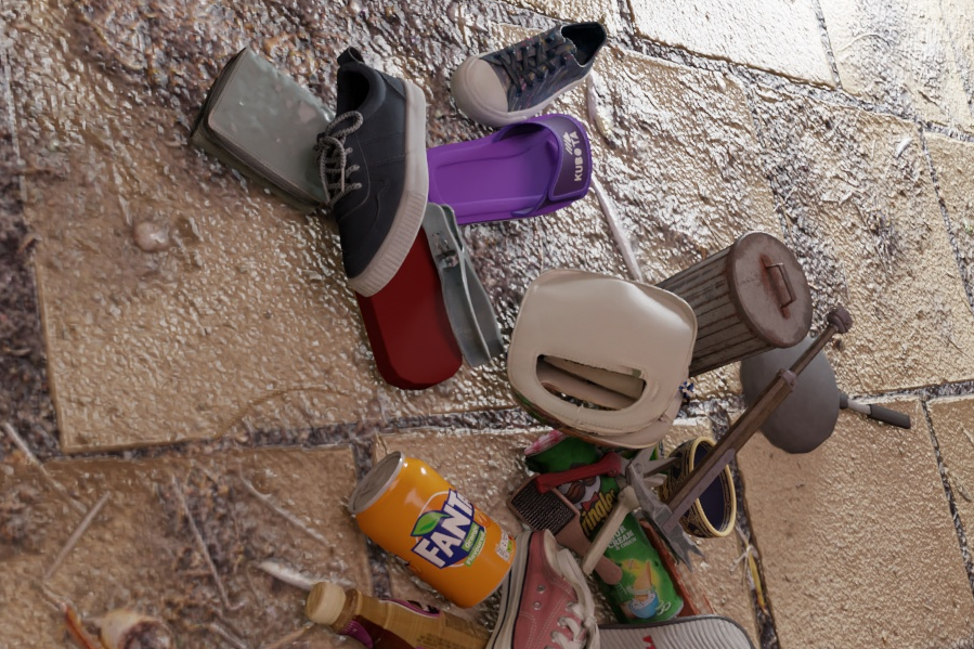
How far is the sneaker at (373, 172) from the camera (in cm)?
88.2
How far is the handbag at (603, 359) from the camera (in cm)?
100.6
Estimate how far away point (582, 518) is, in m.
0.979
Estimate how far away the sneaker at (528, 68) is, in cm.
113.8
